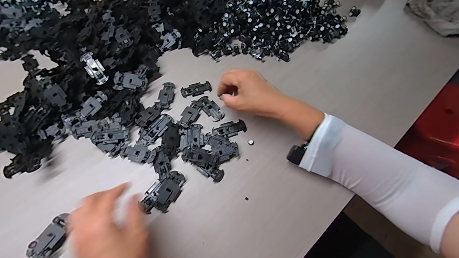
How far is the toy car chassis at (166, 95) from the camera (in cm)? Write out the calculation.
Endpoints: (172, 82), (161, 109)
Real size ~ 6.1 cm
Apparent size = sqrt((172 - 161)**2 + (109 - 82)**2) = 29 px
Focal length ~ 210 px
Depth = focal length * real size / apparent size = 210 * 6.1 / 29 = 44.2 cm
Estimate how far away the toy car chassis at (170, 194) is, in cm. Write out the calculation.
Endpoints: (179, 172), (158, 210)
Real size ~ 7.2 cm
Apparent size = sqrt((179 - 158)**2 + (210 - 172)**2) = 43 px
Depth = focal length * real size / apparent size = 210 * 7.2 / 43 = 35.2 cm
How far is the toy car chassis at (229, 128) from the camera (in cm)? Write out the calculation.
Endpoints: (212, 134), (245, 124)
Real size ~ 6.7 cm
Apparent size = sqrt((245 - 212)**2 + (134 - 124)**2) = 34 px
Depth = focal length * real size / apparent size = 210 * 6.7 / 34 = 41.4 cm
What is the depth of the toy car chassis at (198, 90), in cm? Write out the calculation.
Endpoints: (181, 94), (211, 85)
Real size ~ 6.8 cm
Apparent size = sqrt((211 - 181)**2 + (94 - 85)**2) = 31 px
Depth = focal length * real size / apparent size = 210 * 6.8 / 31 = 46.1 cm
